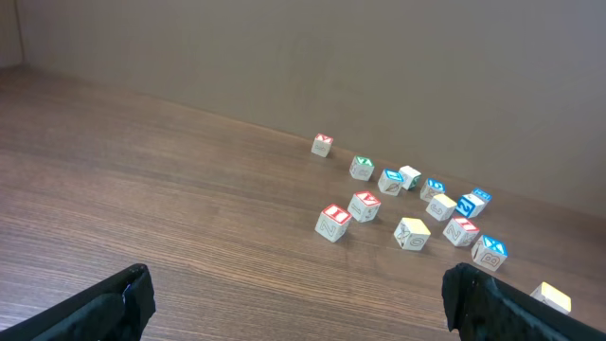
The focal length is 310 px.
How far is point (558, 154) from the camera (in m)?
0.624
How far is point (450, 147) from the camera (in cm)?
62.7
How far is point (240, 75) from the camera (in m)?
0.572
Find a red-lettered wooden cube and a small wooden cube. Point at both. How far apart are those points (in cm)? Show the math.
Red-lettered wooden cube: at (335, 217), depth ≈ 37.3 cm
Small wooden cube: at (411, 233), depth ≈ 39.0 cm
Offset in the image plane ≈ 10.1 cm
Depth offset = 39.0 − 37.3 = 1.7 cm
Total distance = √(offset in the image plane² + depth offset²) = √(10.1² + 1.7²) = 10.2 cm
